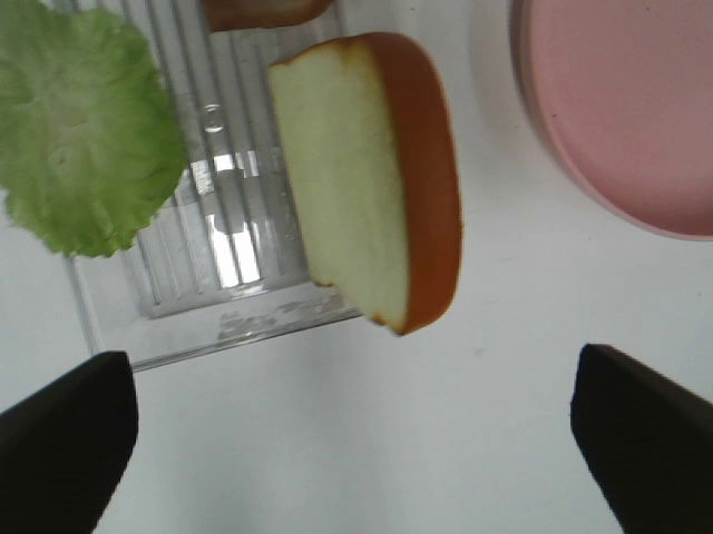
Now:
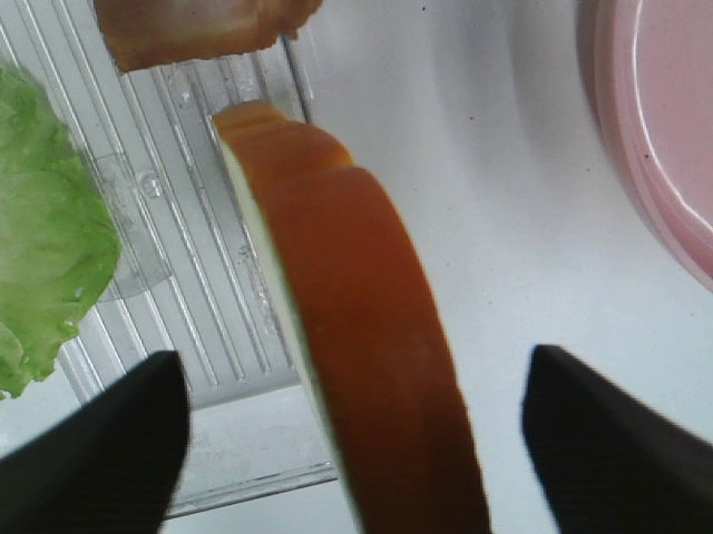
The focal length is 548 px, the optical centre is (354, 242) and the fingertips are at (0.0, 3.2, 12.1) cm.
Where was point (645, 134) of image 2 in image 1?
[552, 95]
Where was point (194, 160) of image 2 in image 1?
[247, 103]
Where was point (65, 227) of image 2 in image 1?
[149, 143]
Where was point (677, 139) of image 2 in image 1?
[575, 105]
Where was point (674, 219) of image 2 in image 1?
[577, 162]
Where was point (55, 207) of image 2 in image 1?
[144, 127]
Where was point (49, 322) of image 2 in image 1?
[131, 211]
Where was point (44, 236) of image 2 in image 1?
[134, 147]
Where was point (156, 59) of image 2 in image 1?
[234, 24]
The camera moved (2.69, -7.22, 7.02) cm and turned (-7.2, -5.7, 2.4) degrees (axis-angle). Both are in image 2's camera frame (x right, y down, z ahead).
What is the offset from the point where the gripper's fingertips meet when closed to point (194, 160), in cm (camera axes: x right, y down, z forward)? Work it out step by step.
Same point in image 1: (247, 103)
Lens distortion: small
With the camera's turn undone = (247, 103) rotated by (7.2, 5.7, -2.4) degrees = (292, 33)
Disparity in y = 33 - 160 = -127 px
Pixels from centre = 33 - 242 = -209 px
Depth = (focal length * move down - pixels from centre * move ahead) / disparity = (548 * (-7.22) - (-209) * 7.02) / (-127) = (-3956.56 - (-1467.18)) / (-127) = -2489.38 / (-127) = 19.6 cm
Right of the camera = (x - centre x) * depth / focal length = (194 - 354) * 19.6 / 548 = -5.7 cm
Down from the camera = (y - centre y) * depth / focal length = (160 - 242) * 19.6 / 548 = -2.9 cm
From the fingertips = (right, down, depth) - fingertips = (-5.7, -2.9, 19.6) - (0.0, 3.2, 12.1) = (-5.7, -6.1, 7.5) cm
If I closed now, would that point be between the fingertips? no
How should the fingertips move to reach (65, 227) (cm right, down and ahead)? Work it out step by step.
Same point in image 1: (149, 143)
Lens distortion: small
With the camera's turn undone = (149, 143) rotated by (7.2, 5.7, -2.4) degrees = (199, 82)
Disparity in y = 82 - 227 = -145 px
Pixels from centre = 82 - 242 = -160 px
Depth = (focal length * move down - pixels from centre * move ahead) / disparity = (548 * (-7.22) - (-160) * 7.02) / (-145) = (-3956.56 - (-1123.2)) / (-145) = -2833.36 / (-145) = 19.5 cm
Right of the camera = (x - centre x) * depth / focal length = (65 - 354) * 19.5 / 548 = -10.3 cm
Down from the camera = (y - centre y) * depth / focal length = (227 - 242) * 19.5 / 548 = -0.5 cm
From the fingertips = (right, down, depth) - fingertips = (-10.3, -0.5, 19.5) - (0.0, 3.2, 12.1) = (-10.3, -3.7, 7.4) cm
If I closed now, would that point be between the fingertips? no
